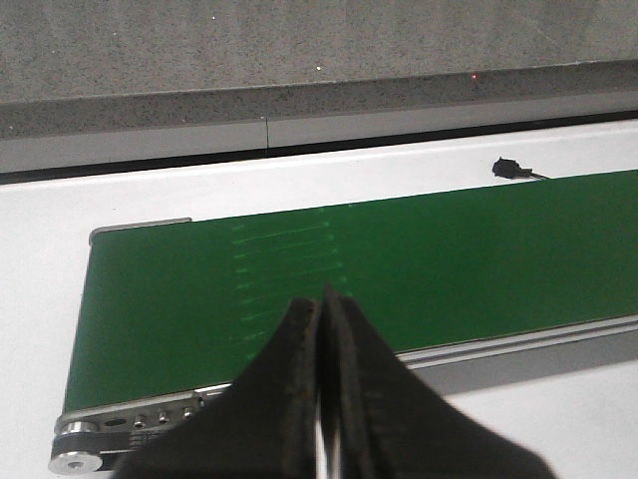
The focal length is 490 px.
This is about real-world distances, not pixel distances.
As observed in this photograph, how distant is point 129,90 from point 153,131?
52 millimetres

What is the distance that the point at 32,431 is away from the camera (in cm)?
34.4

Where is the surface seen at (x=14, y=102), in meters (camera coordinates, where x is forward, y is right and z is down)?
(0.479, -0.297, -0.112)

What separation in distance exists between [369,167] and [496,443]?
52.4cm

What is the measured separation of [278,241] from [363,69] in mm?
258

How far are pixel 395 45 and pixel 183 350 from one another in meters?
0.446

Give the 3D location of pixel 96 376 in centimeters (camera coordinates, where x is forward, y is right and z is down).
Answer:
(30.3, -13.7, 9.8)

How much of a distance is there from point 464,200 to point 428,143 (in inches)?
7.86

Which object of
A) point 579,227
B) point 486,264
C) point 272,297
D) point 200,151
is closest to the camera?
point 272,297

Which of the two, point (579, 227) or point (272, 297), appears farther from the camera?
point (579, 227)

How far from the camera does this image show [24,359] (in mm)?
384

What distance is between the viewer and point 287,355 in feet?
0.286

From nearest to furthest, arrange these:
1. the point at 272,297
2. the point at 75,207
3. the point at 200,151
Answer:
the point at 272,297
the point at 75,207
the point at 200,151

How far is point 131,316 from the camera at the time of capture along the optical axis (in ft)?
1.100

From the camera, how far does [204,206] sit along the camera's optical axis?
0.518m

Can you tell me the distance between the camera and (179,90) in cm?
50.4

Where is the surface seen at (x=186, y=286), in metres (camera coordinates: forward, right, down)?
(0.355, -0.096, 0.050)

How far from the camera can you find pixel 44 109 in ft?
1.601

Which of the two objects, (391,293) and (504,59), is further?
(504,59)

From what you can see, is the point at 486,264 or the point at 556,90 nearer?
the point at 486,264

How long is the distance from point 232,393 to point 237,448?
1.6 cm

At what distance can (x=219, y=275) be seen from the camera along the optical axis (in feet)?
1.194

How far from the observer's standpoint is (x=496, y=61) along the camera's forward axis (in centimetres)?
57.3
